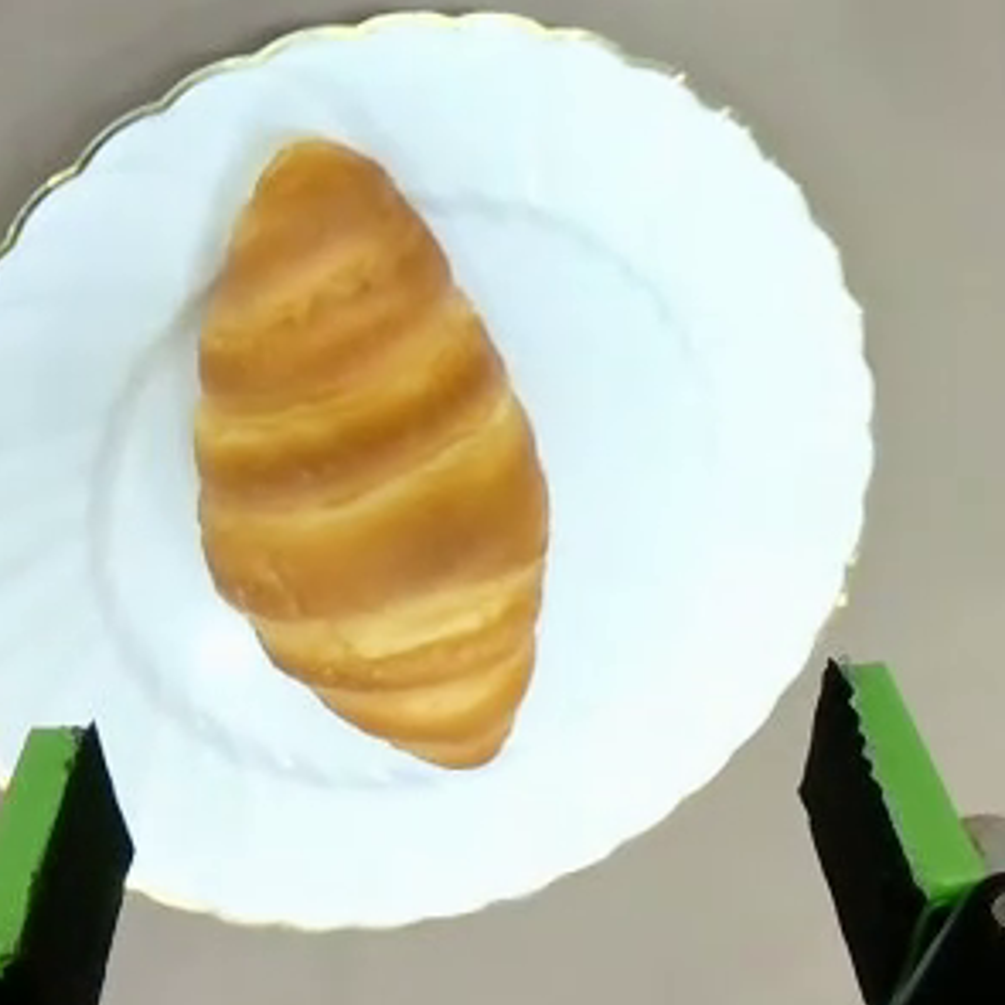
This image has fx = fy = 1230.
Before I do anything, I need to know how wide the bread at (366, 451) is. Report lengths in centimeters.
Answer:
about 6.6 centimeters
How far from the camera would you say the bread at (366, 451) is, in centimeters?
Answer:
about 22.2 centimeters
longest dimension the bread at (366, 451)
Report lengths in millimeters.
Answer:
about 120 millimeters
